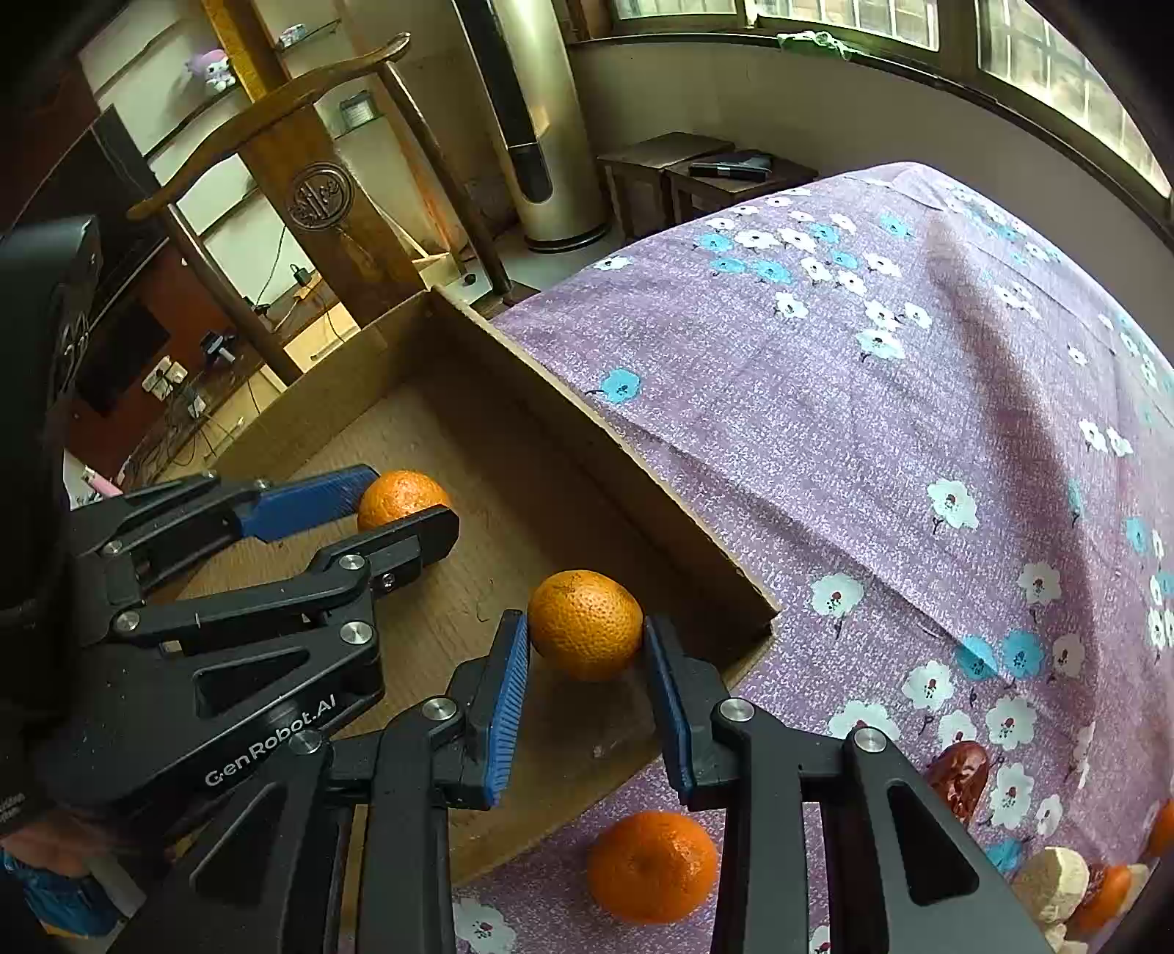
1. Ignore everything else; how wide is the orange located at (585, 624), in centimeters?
3.1 centimeters
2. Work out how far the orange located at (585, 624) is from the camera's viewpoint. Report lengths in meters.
0.110 meters
